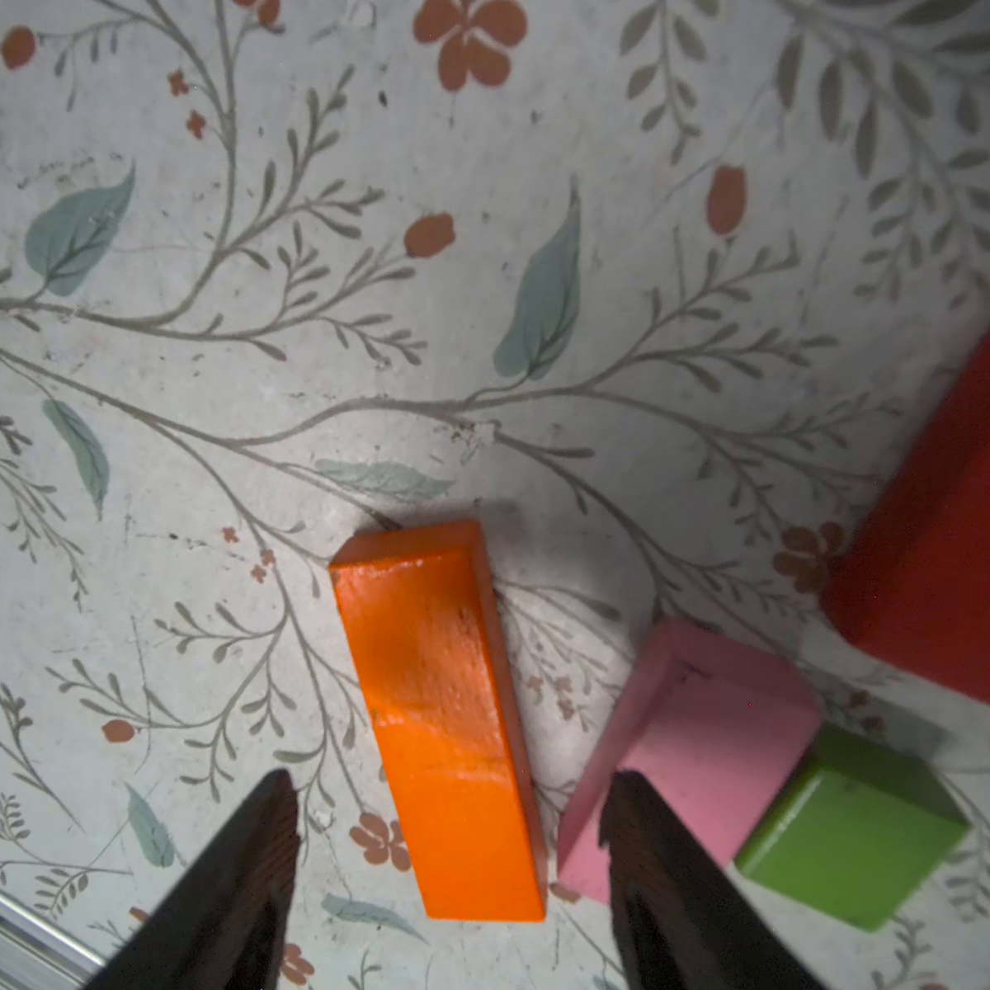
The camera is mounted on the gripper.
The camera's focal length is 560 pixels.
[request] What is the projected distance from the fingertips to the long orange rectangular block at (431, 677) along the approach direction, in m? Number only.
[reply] 0.020
